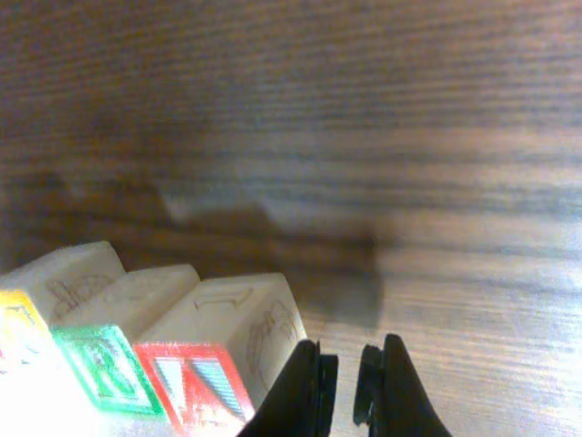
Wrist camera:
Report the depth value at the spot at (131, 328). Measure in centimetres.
10.4

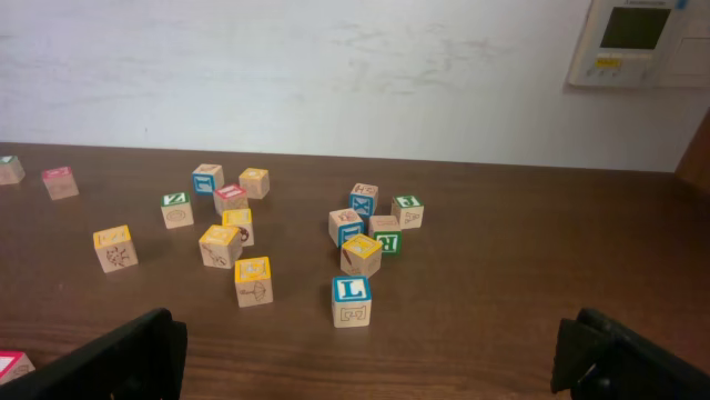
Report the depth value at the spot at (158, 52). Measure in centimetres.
56.3

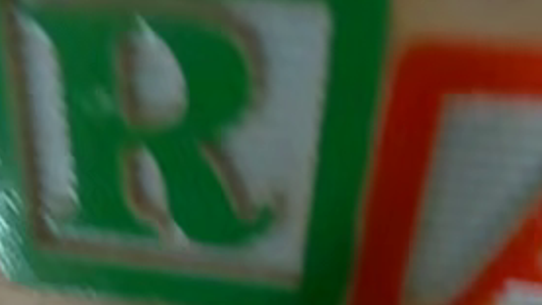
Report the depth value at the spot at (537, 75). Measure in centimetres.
4.4

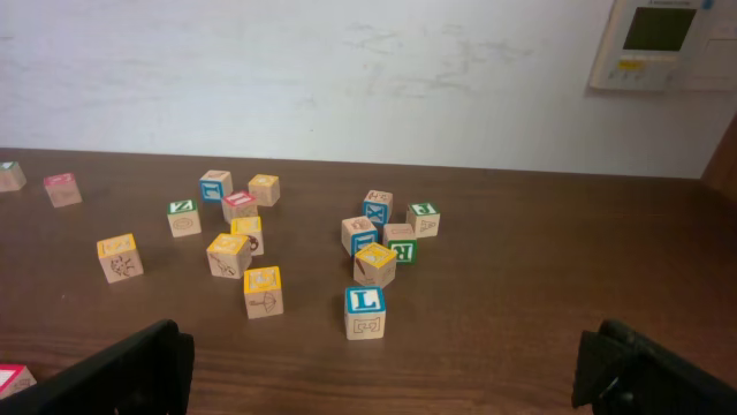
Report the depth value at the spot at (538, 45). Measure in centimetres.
55.0

